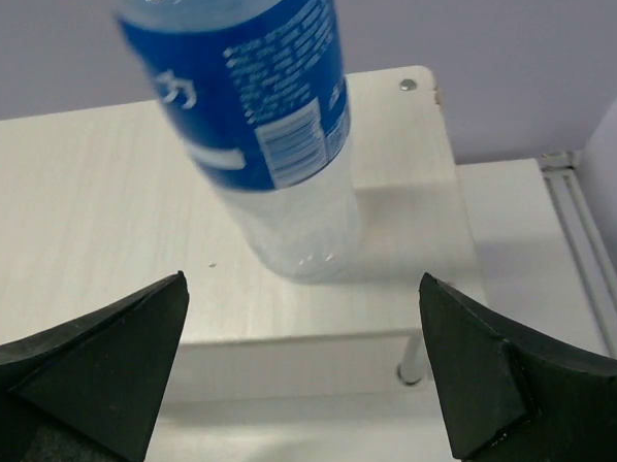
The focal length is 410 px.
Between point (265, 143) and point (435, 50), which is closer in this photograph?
point (265, 143)

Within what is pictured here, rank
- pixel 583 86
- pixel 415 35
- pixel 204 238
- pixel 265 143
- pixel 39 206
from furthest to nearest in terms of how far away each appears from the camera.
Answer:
1. pixel 583 86
2. pixel 415 35
3. pixel 39 206
4. pixel 204 238
5. pixel 265 143

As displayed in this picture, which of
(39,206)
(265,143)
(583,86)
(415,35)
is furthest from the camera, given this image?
(583,86)

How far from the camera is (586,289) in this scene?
0.553m

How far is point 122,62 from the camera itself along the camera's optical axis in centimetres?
49.6

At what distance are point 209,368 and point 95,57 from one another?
404mm

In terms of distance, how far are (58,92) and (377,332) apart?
0.537 metres

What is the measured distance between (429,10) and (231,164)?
41.3 cm

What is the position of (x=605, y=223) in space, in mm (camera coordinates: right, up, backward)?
(463, 12, -618)

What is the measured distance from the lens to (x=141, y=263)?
10.26 inches

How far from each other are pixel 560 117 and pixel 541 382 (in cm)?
65.5

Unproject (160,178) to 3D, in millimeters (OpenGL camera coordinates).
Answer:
(-106, 37, -290)

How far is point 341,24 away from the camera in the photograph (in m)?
0.460

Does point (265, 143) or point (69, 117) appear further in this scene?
point (69, 117)

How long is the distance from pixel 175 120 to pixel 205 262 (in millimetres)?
139

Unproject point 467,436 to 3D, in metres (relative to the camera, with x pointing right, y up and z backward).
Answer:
(0.040, -0.051, -0.099)

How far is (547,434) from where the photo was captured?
2.53 inches

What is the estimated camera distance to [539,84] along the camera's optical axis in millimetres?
539

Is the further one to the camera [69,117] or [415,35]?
[415,35]

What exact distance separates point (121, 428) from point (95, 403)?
1.6 cm

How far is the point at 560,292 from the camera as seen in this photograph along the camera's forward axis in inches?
21.55

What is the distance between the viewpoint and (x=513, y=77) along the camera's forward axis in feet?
1.736

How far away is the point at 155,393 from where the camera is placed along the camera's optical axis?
121mm
